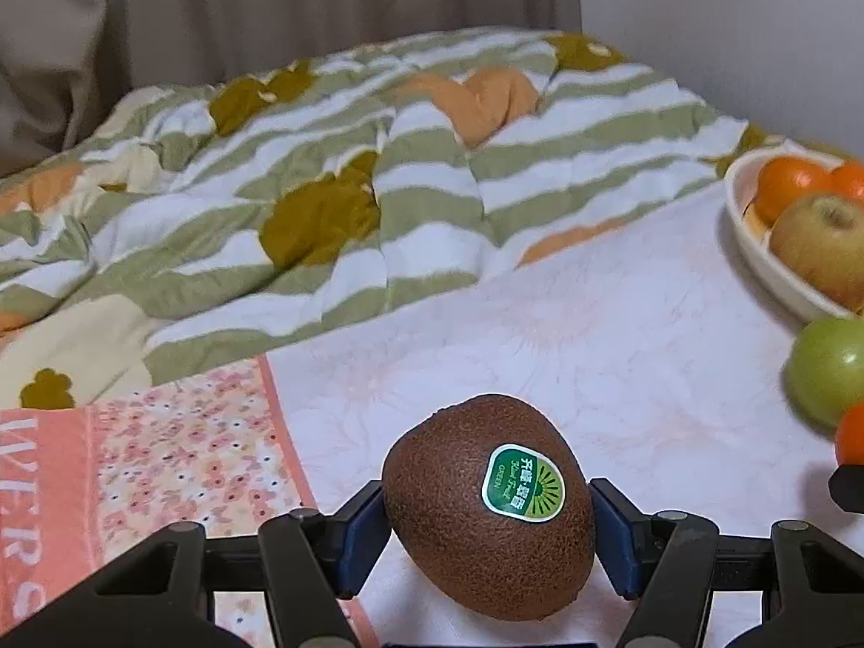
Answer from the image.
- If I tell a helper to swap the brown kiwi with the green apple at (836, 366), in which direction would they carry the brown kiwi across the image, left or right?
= right
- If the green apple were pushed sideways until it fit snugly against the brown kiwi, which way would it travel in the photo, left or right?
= left
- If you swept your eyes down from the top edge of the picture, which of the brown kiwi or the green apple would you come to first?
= the green apple
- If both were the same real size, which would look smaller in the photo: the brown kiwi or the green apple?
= the green apple
